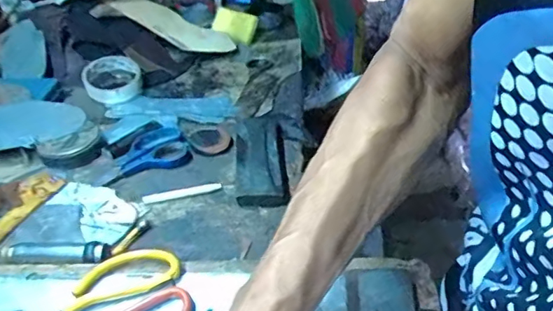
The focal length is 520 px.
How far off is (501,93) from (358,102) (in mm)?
118

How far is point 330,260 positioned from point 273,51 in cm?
63.3

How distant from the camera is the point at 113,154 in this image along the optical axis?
0.633m

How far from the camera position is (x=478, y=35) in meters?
0.267

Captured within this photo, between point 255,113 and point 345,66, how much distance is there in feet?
1.315

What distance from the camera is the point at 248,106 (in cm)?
75.9

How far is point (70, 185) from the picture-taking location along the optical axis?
588 mm

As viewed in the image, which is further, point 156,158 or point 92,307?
point 156,158

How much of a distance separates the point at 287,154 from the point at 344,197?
295mm

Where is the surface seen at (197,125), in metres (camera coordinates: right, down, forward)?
(-0.103, -0.039, 0.682)

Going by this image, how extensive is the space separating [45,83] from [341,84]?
0.535m

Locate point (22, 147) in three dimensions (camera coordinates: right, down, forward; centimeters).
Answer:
(-31.1, -1.0, 63.5)

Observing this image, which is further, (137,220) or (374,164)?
(137,220)

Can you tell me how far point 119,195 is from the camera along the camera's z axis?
579mm

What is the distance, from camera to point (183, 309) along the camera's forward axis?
0.418m

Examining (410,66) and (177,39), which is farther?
(177,39)

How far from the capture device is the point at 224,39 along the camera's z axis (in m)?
0.924

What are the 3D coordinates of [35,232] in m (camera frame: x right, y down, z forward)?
(-0.247, 0.079, 0.530)

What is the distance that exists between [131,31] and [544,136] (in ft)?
2.534

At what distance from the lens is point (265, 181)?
568 millimetres

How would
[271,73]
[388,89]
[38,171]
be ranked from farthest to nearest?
[271,73] → [38,171] → [388,89]

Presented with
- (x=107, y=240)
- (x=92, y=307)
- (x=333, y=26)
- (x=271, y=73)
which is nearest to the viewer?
(x=92, y=307)

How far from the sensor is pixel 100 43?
34.13 inches
